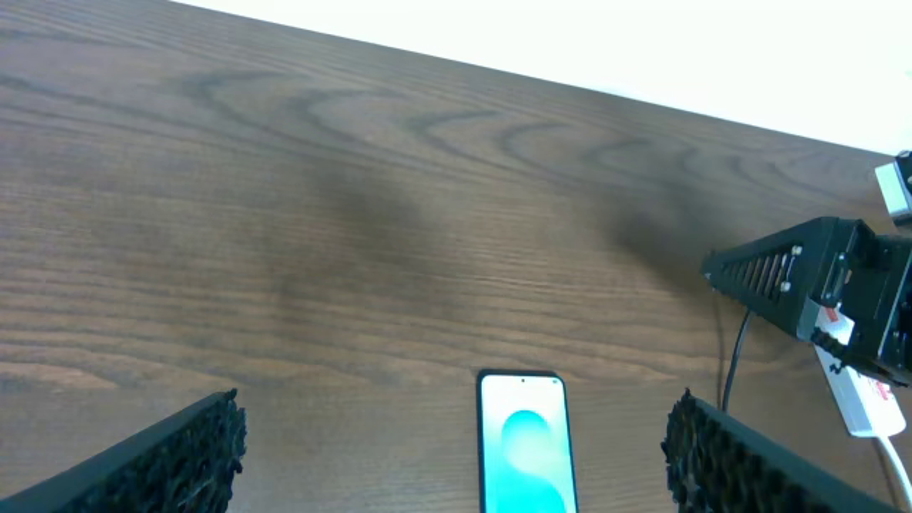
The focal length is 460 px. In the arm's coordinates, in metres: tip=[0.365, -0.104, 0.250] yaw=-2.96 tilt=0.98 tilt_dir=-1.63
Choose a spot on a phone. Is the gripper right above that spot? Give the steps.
Phone: at (527, 482)
Where the gripper would land: (329, 471)
Gap right in the image ≈ 0.145 m
Gap up in the image ≈ -0.004 m
Image right, in the arm's axes = (cos(yaw), sin(yaw)) = (cos(-2.96), sin(-2.96)) = (-0.984, -0.181)
Image up, in the arm's axes = (-sin(yaw), cos(yaw)) = (0.181, -0.984)
Move = gap right * image right + gap up * image up = 0.145 * (-0.984, -0.181) + (-0.004) * (0.181, -0.984) = (-0.143, -0.022) m
New position = tip + move = (0.365, -0.104) + (-0.143, -0.022) = (0.222, -0.126) m
Length of the move = sqrt((-0.143)^2 + (-0.022)^2) = 0.145 m
Lined up (within 0.02 m)? 0.145 >= 0.02, so no
